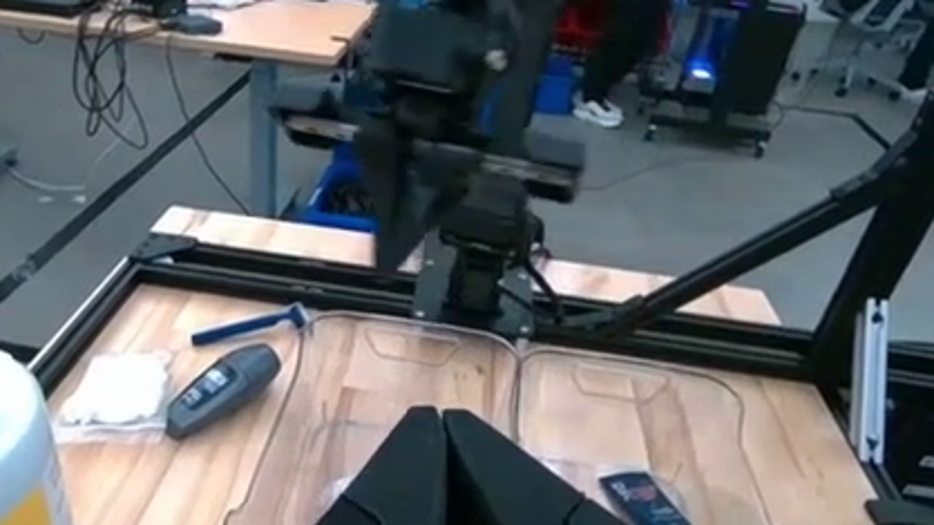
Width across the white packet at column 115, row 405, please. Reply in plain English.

Somewhere near 0.082 metres.

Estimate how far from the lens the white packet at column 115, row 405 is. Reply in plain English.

That's 0.619 metres.

